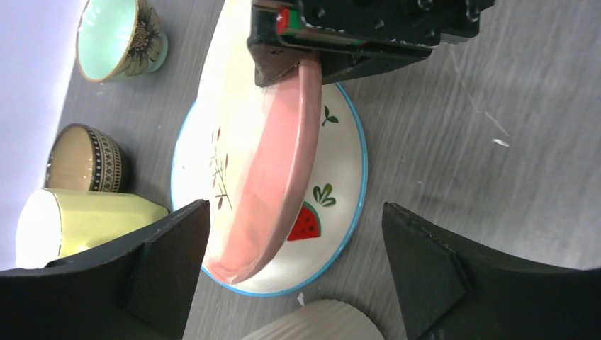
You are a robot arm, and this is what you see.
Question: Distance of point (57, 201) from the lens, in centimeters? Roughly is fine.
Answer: 24 cm, roughly.

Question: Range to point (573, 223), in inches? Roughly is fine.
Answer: 7 in.

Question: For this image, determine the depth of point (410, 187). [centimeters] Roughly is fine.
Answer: About 21 cm from the camera.

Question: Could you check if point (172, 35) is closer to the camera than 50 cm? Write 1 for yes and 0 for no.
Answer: 1

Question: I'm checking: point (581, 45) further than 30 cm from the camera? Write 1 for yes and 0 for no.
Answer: 0

